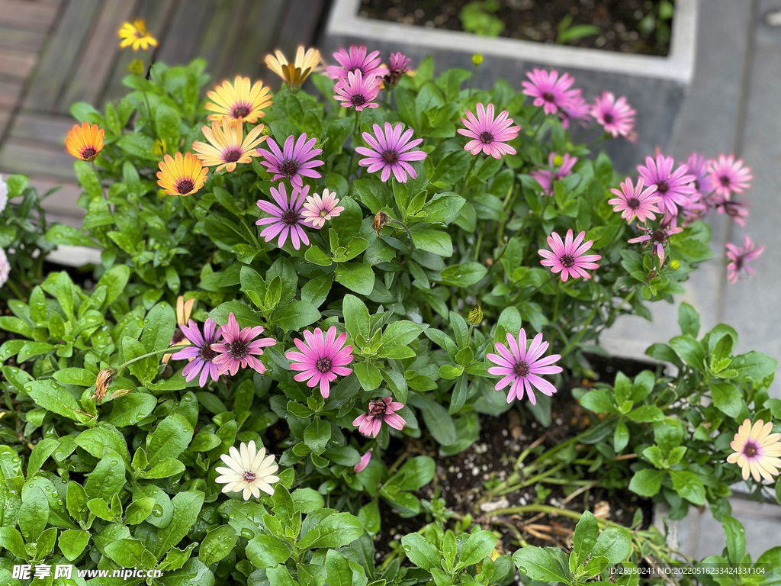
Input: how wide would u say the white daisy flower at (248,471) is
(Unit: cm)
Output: approx. 5.0cm
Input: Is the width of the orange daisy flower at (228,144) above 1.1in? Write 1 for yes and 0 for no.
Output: 1
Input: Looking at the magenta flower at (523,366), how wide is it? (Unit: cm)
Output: approx. 5.9cm
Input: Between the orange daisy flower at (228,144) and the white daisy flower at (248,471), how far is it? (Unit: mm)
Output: approx. 273mm
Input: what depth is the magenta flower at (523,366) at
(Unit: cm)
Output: approx. 82.9cm
